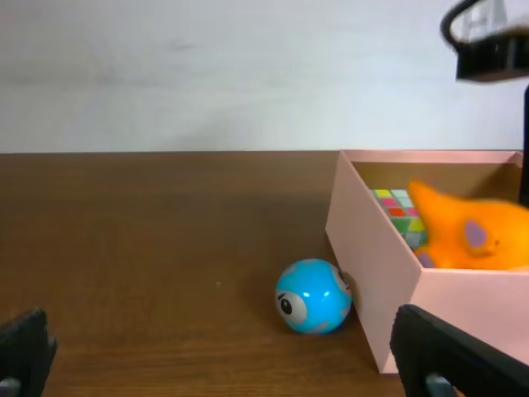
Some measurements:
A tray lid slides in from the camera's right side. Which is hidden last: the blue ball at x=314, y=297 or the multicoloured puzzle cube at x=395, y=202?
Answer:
The blue ball
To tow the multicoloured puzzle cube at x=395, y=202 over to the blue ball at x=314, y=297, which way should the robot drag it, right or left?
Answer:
Left
